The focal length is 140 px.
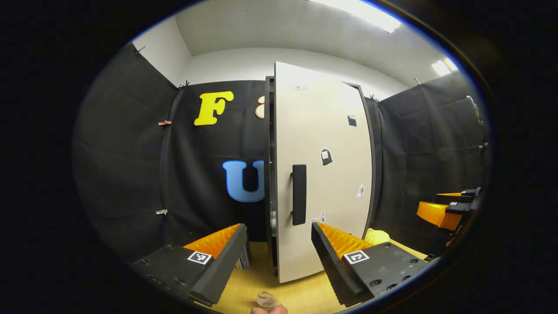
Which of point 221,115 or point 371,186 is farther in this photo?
point 221,115

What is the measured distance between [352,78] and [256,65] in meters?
0.947

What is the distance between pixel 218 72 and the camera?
37.40 inches

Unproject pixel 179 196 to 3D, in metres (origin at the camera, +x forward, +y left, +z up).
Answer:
(0.769, 0.688, -0.306)

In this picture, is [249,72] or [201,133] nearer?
[201,133]

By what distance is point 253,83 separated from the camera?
939 millimetres

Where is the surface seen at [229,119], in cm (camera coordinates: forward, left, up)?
(87.4, 32.2, 30.2)

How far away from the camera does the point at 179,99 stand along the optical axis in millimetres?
820

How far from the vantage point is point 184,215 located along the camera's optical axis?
2.490 feet

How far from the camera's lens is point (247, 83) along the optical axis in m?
0.932

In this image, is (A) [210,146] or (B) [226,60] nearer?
(A) [210,146]

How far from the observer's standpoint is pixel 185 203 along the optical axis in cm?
77.8

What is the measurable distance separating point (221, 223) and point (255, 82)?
1209mm

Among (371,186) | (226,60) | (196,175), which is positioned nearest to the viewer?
(371,186)

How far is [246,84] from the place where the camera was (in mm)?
929

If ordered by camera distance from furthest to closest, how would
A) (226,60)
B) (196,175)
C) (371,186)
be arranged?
(226,60)
(196,175)
(371,186)

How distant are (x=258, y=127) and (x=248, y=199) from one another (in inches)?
21.21

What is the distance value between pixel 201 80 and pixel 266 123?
1034 mm

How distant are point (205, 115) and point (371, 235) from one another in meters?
1.435

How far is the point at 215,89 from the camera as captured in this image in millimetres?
882

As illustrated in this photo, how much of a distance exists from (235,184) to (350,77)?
4.901 feet

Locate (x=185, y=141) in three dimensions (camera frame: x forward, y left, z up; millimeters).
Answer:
(809, 640, 137)

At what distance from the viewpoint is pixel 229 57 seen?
98.7 cm
